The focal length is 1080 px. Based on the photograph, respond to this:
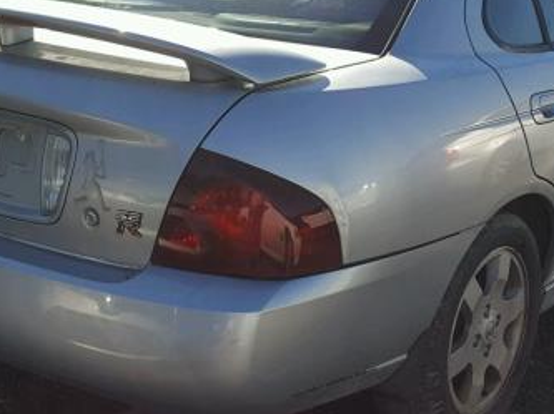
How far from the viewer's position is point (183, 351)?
2291 mm

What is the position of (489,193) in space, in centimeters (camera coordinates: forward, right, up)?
(278, 55, 3)

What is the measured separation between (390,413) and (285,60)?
1.03 metres

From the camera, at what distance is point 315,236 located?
7.62 feet

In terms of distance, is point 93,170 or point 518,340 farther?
point 518,340

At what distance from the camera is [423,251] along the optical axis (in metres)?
2.59

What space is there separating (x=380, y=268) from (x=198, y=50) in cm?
64

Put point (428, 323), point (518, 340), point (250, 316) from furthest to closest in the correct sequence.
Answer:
point (518, 340), point (428, 323), point (250, 316)

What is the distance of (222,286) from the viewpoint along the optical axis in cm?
230

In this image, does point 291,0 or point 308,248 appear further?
point 291,0

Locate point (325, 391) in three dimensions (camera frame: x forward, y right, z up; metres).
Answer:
(2.50, 0.11, -0.42)

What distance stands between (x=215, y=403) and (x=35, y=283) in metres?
0.49

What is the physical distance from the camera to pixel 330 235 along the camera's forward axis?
235cm

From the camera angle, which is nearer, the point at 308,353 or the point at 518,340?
the point at 308,353

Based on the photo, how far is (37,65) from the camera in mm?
2549

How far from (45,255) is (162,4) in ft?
3.02

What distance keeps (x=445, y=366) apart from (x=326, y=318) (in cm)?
56

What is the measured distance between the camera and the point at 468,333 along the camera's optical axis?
2.93 meters

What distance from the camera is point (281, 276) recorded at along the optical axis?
7.60 feet

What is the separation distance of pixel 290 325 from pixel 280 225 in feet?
0.70

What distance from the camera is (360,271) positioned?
2.42m

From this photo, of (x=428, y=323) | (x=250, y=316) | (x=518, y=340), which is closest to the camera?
(x=250, y=316)

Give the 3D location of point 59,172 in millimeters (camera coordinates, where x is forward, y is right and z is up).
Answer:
(2476, -495, 80)
